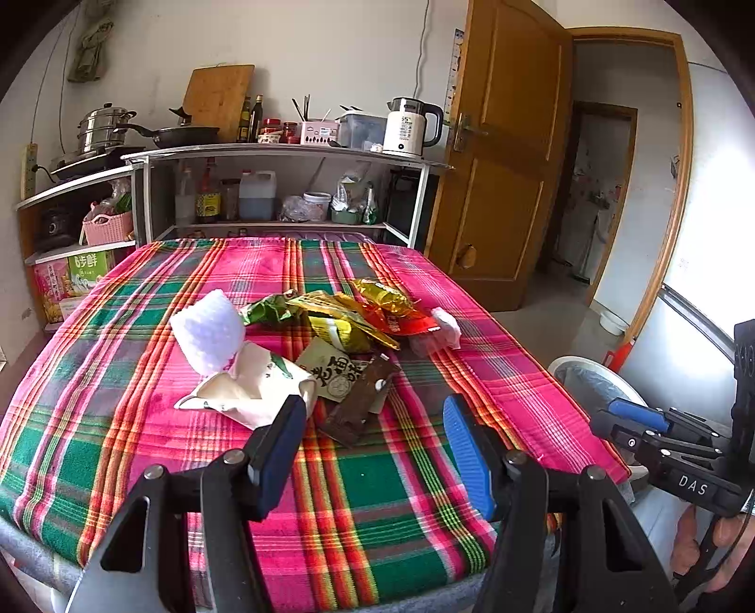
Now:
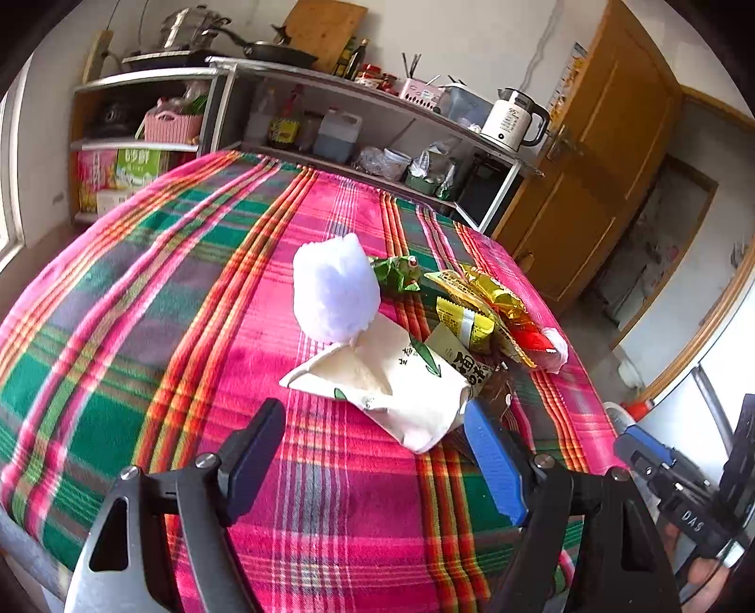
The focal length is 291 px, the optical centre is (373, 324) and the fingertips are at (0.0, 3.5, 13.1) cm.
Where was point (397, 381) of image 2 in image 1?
[265, 390]
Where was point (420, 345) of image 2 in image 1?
[278, 359]
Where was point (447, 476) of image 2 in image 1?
[320, 460]
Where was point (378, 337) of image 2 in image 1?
[250, 361]
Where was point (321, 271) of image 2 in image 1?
[185, 325]
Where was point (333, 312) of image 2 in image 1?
[204, 351]
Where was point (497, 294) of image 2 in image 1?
[381, 296]
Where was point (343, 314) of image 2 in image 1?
[212, 351]
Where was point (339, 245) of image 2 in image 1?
[202, 302]
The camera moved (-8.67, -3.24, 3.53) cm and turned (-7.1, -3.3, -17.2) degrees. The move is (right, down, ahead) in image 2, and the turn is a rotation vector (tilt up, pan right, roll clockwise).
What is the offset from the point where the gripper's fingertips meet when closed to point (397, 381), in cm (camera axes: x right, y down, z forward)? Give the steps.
Match in image 1: (265, 390)
Lens distortion: too large to triangulate
Depth ≈ 16.6 cm
Right of the camera = (x - centre x) * depth / focal length = (397 - 373) * 16.6 / 291 = 1.4 cm
Down from the camera = (y - centre y) * depth / focal length = (381 - 324) * 16.6 / 291 = 3.3 cm
From the fingertips = (right, down, depth) - fingertips = (1.4, 3.3, 16.6) - (0.0, 3.5, 13.1) = (1.4, -0.2, 3.5) cm
Between the fingers? no
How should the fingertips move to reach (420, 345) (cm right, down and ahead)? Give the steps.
Match in image 1: (278, 359)
Lens distortion: small
Corrected for the turn = (278, 359) rotated by (7.1, 3.3, 17.2) degrees = (295, 296)
Disparity in x = 295 - 420 = -125 px
Pixels from centre = 295 - 373 = -78 px
Depth = (focal length * move right - pixels from centre * move ahead) / disparity = (291 * (-8.67) - (-78) * 3.53) / (-125) = (-2522.97 - (-275.34)) / (-125) = -2247.63 / (-125) = 18.0 cm
Right of the camera = (x - centre x) * depth / focal length = (420 - 373) * 18.0 / 291 = 2.9 cm
Down from the camera = (y - centre y) * depth / focal length = (345 - 324) * 18.0 / 291 = 1.3 cm
From the fingertips = (right, down, depth) - fingertips = (2.9, 1.3, 18.0) - (0.0, 3.5, 13.1) = (2.9, -2.2, 4.9) cm
Between the fingers? no
